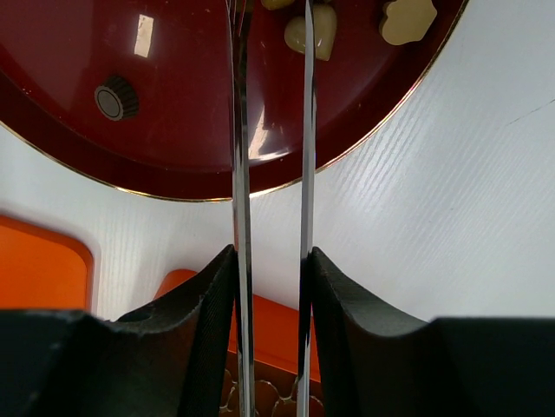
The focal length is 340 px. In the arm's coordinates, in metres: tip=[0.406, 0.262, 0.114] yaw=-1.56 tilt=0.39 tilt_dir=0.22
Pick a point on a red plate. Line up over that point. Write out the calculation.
Red plate: pixel (62, 47)
Where the gripper would land: (284, 184)
Offset right in the image ≈ -0.134 m
Offset up in the image ≈ 0.075 m
Image right, in the arm's axes = (cos(yaw), sin(yaw)) = (cos(-1.56), sin(-1.56)) = (0.011, -1.000)
Image up, in the arm's axes = (-sin(yaw), cos(yaw)) = (1.000, 0.011)
Move = offset right × image right + offset up × image up = -0.134 × (0.011, -1.000) + 0.075 × (1.000, 0.011) = (0.074, 0.135) m
Goal = tip + move = (0.406, 0.262) + (0.074, 0.135) = (0.480, 0.397) m
Distance to move = √(0.074² + 0.135²) = 0.154 m
Already lined up (within 0.02 m)? 0.154 ≥ 0.02, so no
